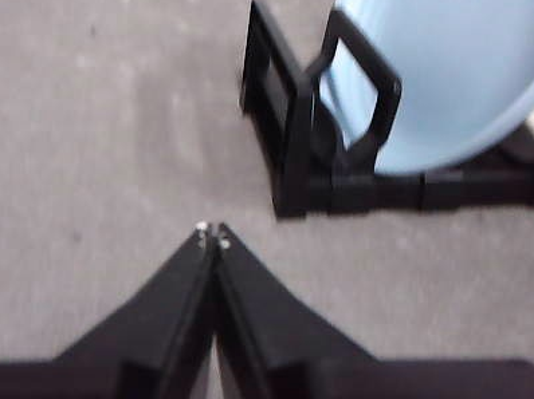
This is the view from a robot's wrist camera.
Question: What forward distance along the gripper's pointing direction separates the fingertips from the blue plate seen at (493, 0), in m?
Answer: 0.212 metres.

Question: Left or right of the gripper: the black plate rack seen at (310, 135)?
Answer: Right.

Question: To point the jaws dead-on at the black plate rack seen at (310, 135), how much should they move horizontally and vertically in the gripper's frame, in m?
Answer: 0.049 metres right, 0.041 metres down.

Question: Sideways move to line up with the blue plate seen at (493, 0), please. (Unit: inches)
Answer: 5.9 inches right.

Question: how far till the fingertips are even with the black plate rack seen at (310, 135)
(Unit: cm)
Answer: 16.5 centimetres.

